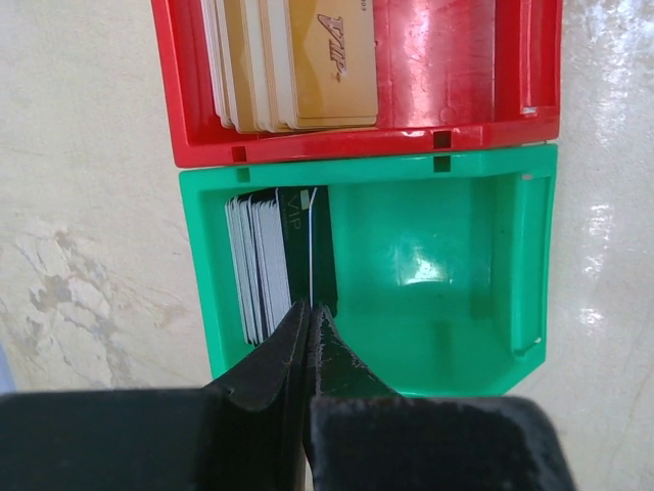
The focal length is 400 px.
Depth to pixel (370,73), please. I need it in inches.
It's roughly 9.0 in from the lens.
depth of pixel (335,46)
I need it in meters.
0.213 m or so.
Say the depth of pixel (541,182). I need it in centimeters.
Its depth is about 19.5 cm.
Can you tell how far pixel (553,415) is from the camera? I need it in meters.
That's 0.261 m.
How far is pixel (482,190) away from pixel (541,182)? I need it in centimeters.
About 4.4 cm apart.
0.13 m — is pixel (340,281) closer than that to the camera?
no
